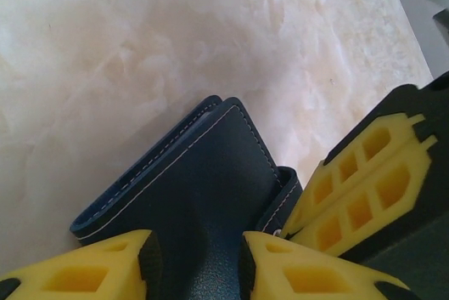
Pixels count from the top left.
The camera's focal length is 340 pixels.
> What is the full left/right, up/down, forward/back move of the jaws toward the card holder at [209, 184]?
0.004 metres right; 0.005 metres up; 0.022 metres forward.
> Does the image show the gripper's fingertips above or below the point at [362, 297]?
Above.
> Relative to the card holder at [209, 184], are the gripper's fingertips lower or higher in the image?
Lower.
